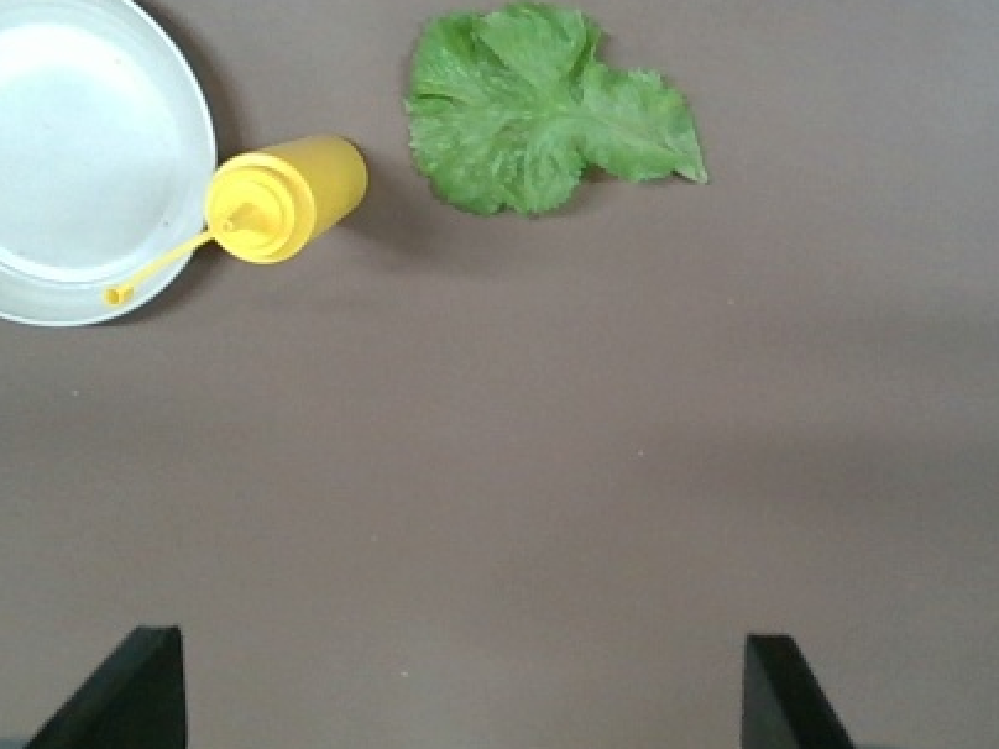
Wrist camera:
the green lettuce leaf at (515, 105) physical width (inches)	5.6
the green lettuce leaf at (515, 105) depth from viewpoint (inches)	20.5
